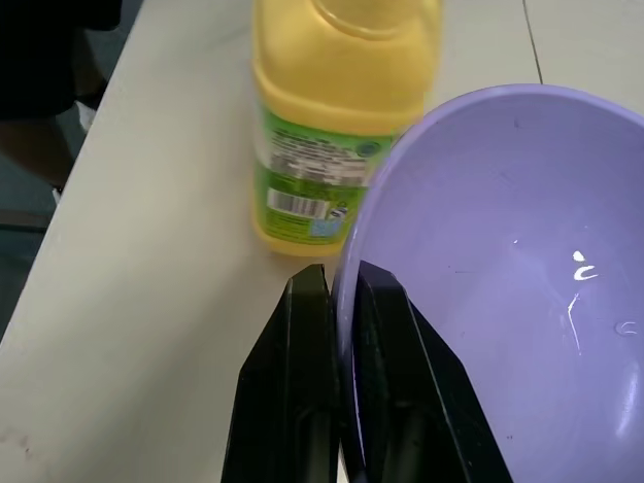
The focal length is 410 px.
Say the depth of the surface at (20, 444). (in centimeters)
20.3cm.
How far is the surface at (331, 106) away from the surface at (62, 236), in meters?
0.202m.
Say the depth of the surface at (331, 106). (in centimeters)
14.2cm.
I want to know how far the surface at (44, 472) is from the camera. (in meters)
0.202m.
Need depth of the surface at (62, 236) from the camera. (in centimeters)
25.0cm.
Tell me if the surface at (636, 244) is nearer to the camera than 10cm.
No.
